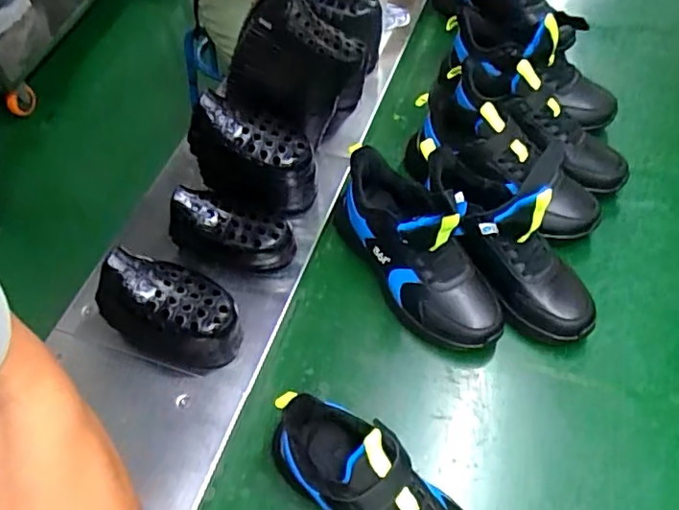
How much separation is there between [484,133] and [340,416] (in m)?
0.390

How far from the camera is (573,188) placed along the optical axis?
735 mm

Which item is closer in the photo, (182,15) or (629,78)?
(629,78)

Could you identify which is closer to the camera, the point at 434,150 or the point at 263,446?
the point at 263,446

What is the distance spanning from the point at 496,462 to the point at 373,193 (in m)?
0.330

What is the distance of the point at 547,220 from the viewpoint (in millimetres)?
705

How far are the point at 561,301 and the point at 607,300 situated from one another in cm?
10.0

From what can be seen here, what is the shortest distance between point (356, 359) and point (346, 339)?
27 millimetres

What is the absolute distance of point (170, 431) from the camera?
1.921 feet

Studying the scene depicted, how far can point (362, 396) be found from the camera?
0.641 metres

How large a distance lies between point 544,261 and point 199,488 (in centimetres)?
43.0

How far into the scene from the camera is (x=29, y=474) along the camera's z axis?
1.070 feet

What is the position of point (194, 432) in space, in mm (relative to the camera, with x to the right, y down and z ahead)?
(-145, 178, 588)

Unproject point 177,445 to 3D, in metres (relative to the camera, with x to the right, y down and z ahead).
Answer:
(-0.158, 0.187, 0.576)

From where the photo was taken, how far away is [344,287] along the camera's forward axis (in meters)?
0.712

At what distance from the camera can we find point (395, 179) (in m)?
0.683

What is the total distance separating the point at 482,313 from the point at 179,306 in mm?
319

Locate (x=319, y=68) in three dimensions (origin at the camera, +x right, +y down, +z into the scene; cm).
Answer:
(-2.3, -21.4, 67.3)

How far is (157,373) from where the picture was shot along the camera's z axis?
65.5 cm

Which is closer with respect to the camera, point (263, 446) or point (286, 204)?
point (263, 446)

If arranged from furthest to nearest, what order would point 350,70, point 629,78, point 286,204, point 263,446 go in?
point 629,78, point 286,204, point 350,70, point 263,446

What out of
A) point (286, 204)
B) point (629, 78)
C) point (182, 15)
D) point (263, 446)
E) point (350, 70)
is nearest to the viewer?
point (263, 446)

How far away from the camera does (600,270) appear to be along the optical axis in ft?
2.319
